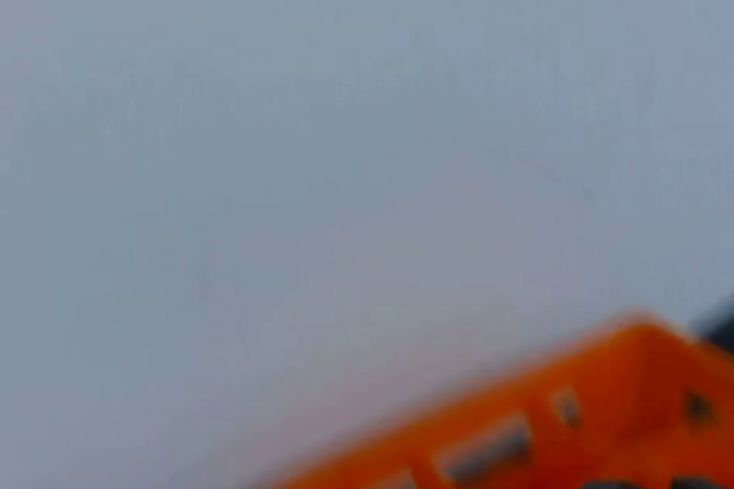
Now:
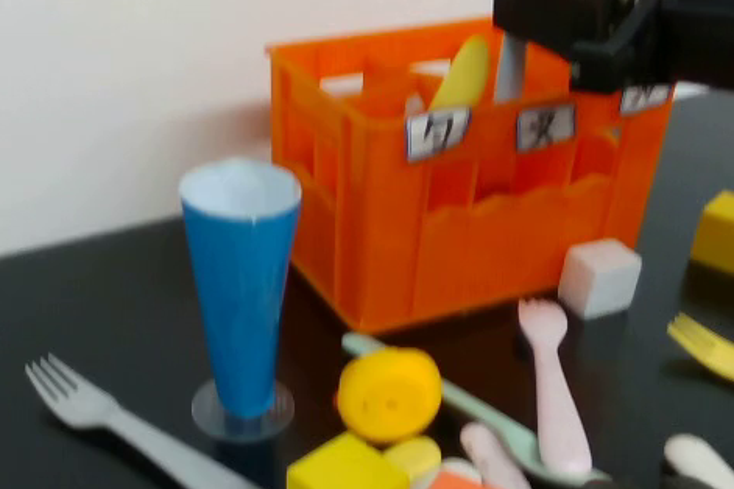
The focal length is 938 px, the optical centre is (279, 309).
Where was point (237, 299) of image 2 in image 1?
out of view
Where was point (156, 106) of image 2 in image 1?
out of view
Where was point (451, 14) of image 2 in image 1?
[501, 303]
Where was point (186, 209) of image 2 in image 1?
out of view
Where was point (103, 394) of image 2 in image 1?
out of view
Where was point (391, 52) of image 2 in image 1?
[445, 431]
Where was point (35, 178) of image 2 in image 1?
out of view
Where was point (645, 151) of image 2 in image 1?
out of view
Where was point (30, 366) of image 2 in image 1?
out of view
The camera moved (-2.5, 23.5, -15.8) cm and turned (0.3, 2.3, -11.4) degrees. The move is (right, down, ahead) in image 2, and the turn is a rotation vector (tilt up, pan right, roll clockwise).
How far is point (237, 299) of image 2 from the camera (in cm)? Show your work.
Match in image 1: out of view, so can't triangulate
Depth by eye ~ 42.8 cm
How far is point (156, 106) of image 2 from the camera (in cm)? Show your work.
Match in image 1: out of view, so can't triangulate
Depth by eye ~ 60.6 cm
